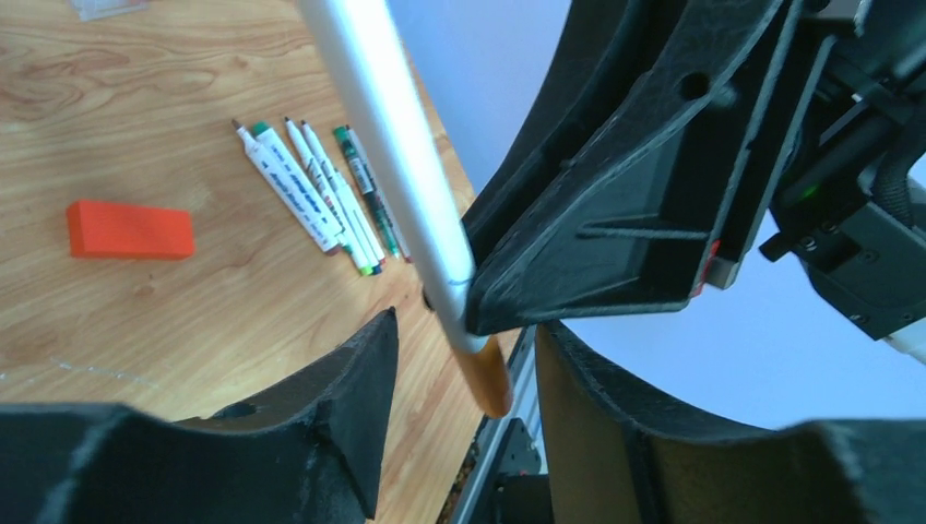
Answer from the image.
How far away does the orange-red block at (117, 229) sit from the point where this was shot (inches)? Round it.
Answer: 9 inches, roughly.
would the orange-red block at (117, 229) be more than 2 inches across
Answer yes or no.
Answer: no
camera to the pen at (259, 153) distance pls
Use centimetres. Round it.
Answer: Around 31 centimetres.
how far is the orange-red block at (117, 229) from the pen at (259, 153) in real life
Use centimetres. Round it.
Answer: Looks like 11 centimetres.
